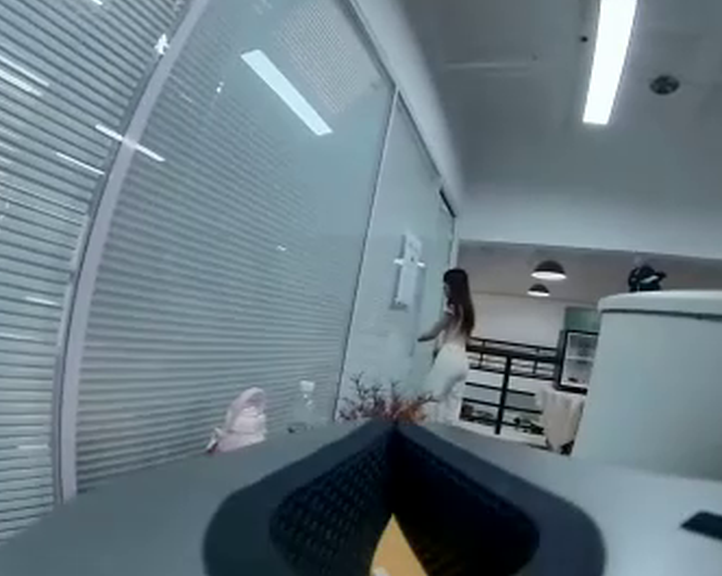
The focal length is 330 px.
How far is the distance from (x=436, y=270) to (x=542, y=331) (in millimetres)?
3075

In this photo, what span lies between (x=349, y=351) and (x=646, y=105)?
3406 millimetres

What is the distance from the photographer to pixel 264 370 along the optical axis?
0.986 m

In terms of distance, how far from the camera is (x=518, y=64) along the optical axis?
216.8 centimetres

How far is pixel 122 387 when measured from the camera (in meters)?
0.599

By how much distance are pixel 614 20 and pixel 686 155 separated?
7.952 ft

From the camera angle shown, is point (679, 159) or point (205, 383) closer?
point (205, 383)

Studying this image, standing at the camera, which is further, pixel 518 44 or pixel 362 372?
pixel 518 44

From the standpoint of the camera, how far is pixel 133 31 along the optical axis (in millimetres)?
469

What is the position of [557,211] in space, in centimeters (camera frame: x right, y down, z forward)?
(195.0, -74.6, 285.7)

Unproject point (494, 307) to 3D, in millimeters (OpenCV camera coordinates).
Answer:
(2101, 327, 4900)

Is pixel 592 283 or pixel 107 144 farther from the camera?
pixel 592 283

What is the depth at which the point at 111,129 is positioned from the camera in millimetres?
502

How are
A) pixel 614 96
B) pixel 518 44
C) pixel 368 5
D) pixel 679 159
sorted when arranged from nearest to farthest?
pixel 368 5, pixel 614 96, pixel 518 44, pixel 679 159

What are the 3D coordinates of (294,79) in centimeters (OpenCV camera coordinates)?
(-21.6, -64.3, 89.7)

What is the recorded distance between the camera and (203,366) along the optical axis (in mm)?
784

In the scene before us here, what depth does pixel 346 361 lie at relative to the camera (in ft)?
4.719

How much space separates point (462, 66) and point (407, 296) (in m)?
1.624

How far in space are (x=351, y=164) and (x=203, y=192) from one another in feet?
2.282

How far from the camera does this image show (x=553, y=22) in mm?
1715

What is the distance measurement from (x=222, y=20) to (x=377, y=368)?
1.621m

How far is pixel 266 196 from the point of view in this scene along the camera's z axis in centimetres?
89.7

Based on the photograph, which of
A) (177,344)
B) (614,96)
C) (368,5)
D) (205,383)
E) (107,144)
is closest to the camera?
(107,144)
